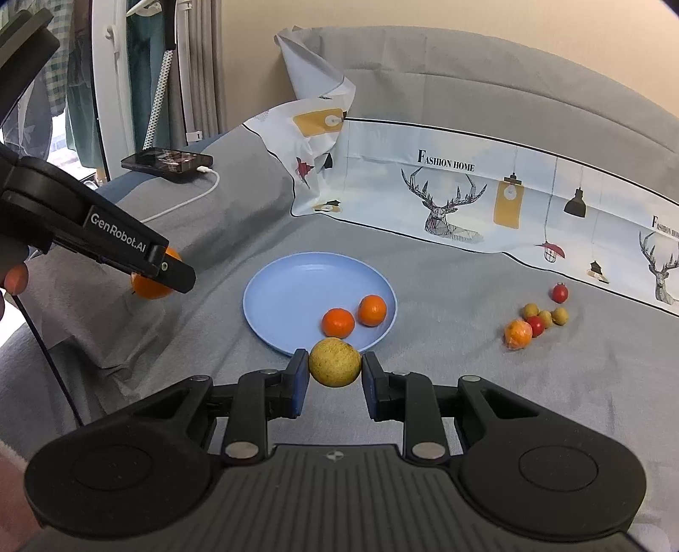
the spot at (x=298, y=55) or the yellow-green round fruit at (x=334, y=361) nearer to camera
The yellow-green round fruit at (x=334, y=361).
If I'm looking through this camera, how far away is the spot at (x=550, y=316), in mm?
395 mm.
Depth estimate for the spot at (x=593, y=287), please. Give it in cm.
47.5 cm.
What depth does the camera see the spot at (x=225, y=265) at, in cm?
47.8 cm.
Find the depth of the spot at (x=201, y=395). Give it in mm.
79 mm.
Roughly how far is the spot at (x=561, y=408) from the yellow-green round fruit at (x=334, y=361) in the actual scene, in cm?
33.6 cm.
